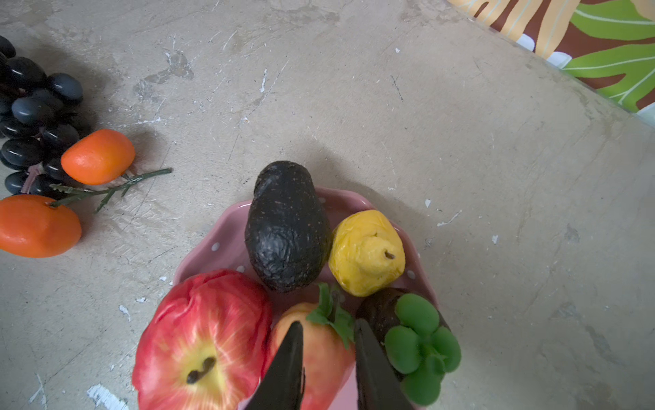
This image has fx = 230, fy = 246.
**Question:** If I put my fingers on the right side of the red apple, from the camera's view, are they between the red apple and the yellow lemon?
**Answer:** yes

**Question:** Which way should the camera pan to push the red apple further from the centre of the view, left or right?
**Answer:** right

